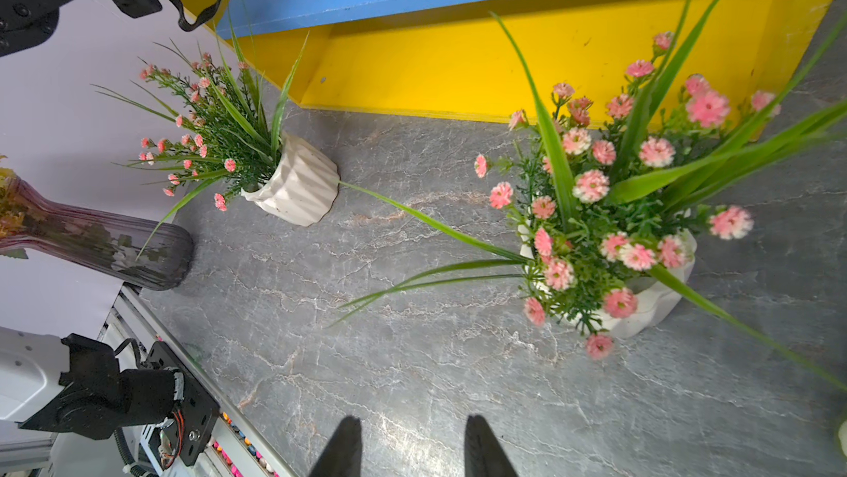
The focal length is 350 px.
Q: how far is the hand from the white pot at (297, 195) at the finger tips
A. 33.3cm
B. 19.2cm
A: A.
Q: Horizontal and vertical move so the jaws point at the pink plant at (729, 223)?
A. left 10.7cm, up 4.0cm
B. left 10.7cm, down 4.0cm
C. right 10.7cm, up 4.0cm
D. right 10.7cm, down 4.0cm
A: C.
Q: Robot, how far forward along the tool axis is the pink plant at (729, 223) from your fingertips?
A. 4.5cm
B. 3.1cm
A: A.
